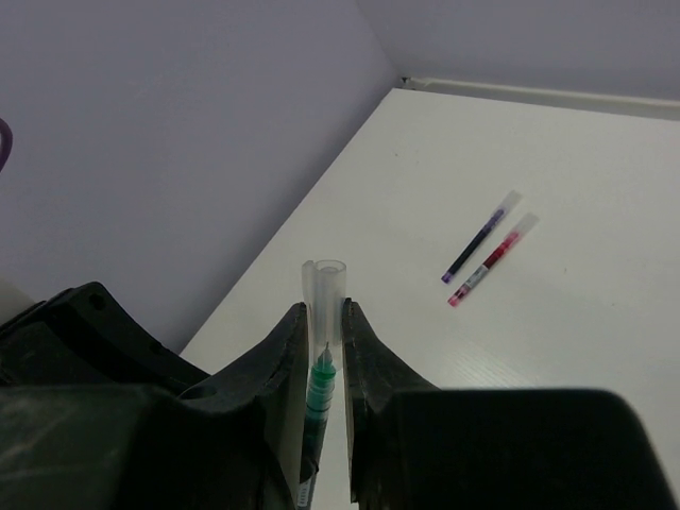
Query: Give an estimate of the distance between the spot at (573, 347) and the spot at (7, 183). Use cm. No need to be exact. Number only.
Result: 69
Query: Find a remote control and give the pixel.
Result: No remote control in this image.
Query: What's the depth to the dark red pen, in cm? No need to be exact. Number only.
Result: 48
